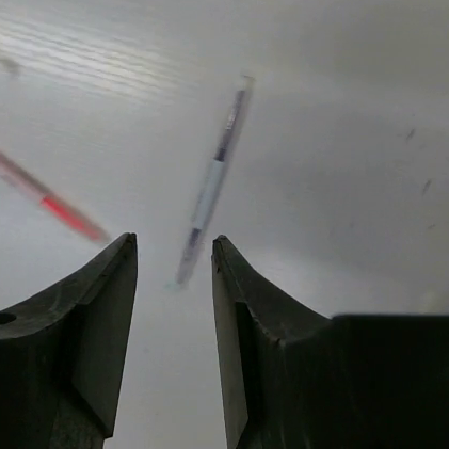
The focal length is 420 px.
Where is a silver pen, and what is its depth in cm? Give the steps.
Location: (214, 177)
Edge pixels: (178, 285), (249, 77)
Span in pixels = sqrt((249 - 178)^2 + (285 - 77)^2) = 220 px
Real span: about 15.0 cm
Depth = focal length * real span / span in pixels = 420 * 15.0 / 220 = 28.6 cm
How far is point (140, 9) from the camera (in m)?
0.247
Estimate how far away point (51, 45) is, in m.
0.256
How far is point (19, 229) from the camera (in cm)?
29.5
